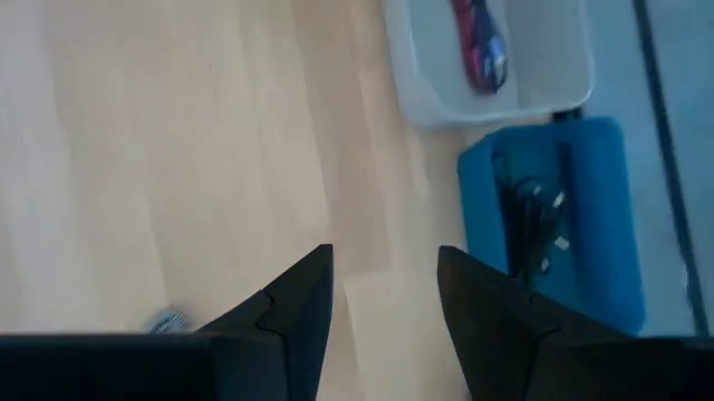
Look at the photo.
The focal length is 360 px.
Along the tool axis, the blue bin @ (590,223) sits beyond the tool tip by 21 cm.
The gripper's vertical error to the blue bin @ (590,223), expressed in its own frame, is 8 cm down.
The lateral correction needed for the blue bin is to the right.
